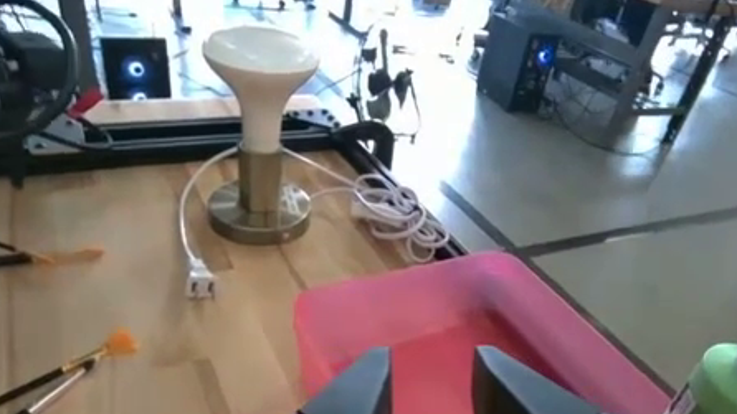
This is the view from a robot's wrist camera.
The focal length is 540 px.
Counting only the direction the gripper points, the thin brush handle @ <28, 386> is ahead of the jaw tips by 19.8 cm.
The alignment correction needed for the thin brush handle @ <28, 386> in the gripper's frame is 24.2 cm to the left and 12.6 cm down.
